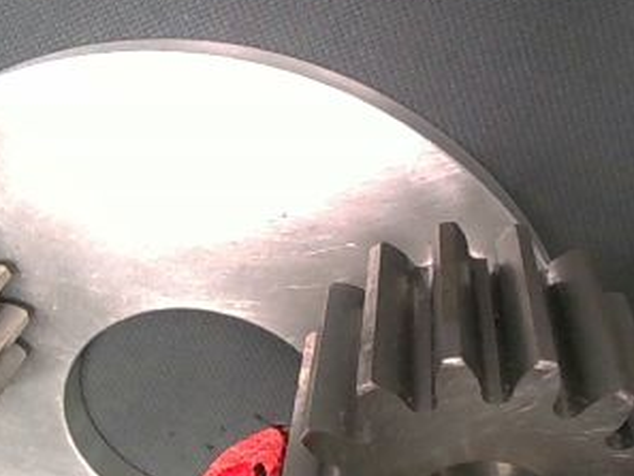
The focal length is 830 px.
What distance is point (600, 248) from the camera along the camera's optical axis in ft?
0.440

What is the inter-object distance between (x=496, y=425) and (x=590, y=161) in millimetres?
63

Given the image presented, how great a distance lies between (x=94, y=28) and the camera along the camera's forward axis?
129mm

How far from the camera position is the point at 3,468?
0.537 ft

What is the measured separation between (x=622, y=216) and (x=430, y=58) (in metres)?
0.041

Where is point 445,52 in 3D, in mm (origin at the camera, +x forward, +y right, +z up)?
(123, 19, 28)

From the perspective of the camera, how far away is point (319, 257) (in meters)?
0.133

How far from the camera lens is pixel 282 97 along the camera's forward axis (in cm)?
12.2

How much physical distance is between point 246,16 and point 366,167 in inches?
1.13

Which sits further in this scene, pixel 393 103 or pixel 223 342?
pixel 223 342

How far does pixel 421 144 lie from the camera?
0.123 m

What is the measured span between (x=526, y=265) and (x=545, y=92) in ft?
0.145

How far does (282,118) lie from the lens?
0.124 meters

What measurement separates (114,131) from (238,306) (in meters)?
0.034

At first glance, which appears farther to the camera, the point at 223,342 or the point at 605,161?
the point at 223,342

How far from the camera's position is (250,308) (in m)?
0.139

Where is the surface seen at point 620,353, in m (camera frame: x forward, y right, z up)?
(0.082, 0.031, -0.012)

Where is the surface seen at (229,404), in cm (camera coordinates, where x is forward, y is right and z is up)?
(16.0, -1.6, -3.2)

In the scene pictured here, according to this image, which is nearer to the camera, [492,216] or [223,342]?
[492,216]

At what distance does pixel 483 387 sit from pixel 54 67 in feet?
0.269

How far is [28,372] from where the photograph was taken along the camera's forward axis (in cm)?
15.1
